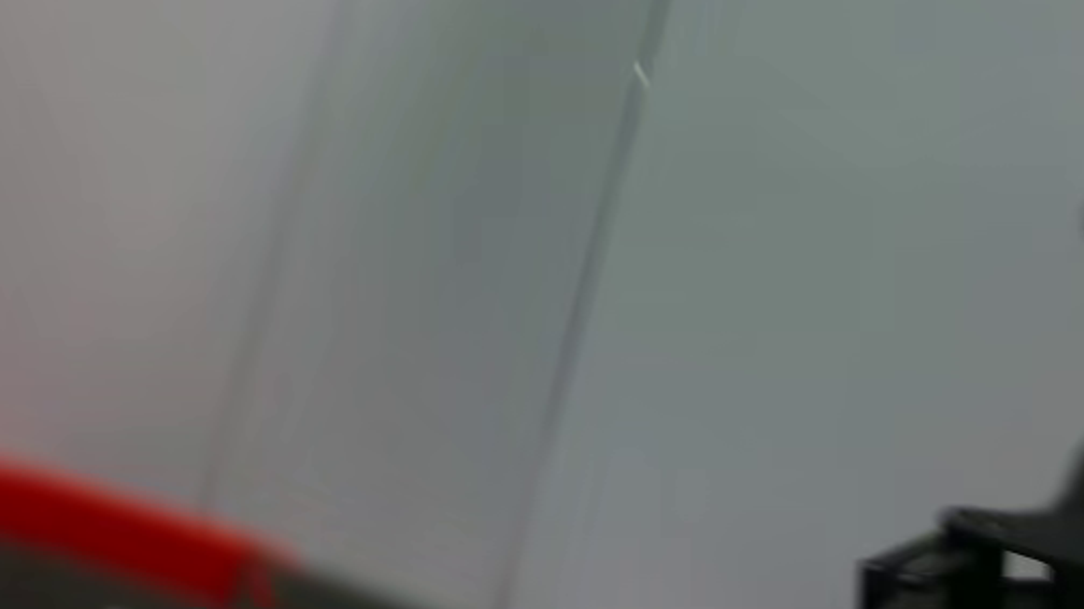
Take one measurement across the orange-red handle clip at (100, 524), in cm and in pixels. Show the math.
Real span ≈ 2.4 cm
Edge pixels: (90, 563), (110, 491)
Span in the image = √((110 - 90)² + (563 - 491)²) = 75 px
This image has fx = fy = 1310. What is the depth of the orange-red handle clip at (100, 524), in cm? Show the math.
Depth = focal length × real span / span in the image = 1310 × 2.4 / 75 = 41.9 cm
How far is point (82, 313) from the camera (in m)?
0.523
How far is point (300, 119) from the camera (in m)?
0.631
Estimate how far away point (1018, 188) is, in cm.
87.0
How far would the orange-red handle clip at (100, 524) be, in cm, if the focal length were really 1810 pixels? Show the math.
Depth = focal length × real span / span in the image = 1810 × 2.4 / 75 = 57.9 cm
